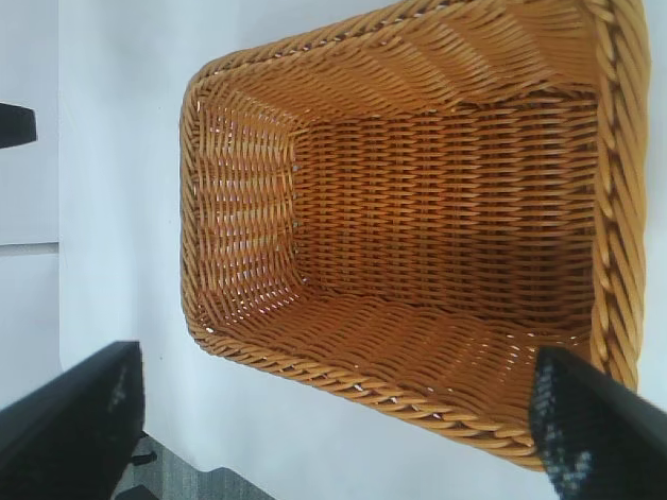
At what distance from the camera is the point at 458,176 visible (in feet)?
1.03

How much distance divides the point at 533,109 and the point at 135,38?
1.517ft

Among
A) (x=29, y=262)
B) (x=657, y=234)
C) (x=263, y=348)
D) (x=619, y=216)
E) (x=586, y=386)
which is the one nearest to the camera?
(x=586, y=386)

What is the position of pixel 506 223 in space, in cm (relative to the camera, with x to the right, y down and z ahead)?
(9.4, -1.5, 29.7)

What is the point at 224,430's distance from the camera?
491 millimetres

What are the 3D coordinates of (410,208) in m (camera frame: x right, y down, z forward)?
(0.048, -0.026, 0.336)

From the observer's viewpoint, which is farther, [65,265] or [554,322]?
[65,265]

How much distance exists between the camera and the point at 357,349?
0.30 metres

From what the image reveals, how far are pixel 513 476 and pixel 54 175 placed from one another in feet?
2.25

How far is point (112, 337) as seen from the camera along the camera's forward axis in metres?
0.63

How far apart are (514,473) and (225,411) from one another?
26.8 centimetres

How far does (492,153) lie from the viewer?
0.30 m

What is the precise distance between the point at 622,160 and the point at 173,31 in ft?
1.54

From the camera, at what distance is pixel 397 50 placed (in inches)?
10.38

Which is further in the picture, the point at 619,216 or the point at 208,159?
the point at 208,159

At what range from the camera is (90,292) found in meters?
0.66

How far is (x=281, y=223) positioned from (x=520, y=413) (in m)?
0.23

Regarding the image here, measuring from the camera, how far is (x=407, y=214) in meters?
0.34

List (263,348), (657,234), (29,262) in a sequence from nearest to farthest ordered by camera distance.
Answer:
1. (657,234)
2. (263,348)
3. (29,262)

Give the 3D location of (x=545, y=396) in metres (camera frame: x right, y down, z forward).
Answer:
(0.045, 0.031, 0.116)

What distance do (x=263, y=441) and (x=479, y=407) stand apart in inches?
10.46

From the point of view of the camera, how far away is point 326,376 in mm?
290

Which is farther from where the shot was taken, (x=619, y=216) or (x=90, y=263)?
(x=90, y=263)
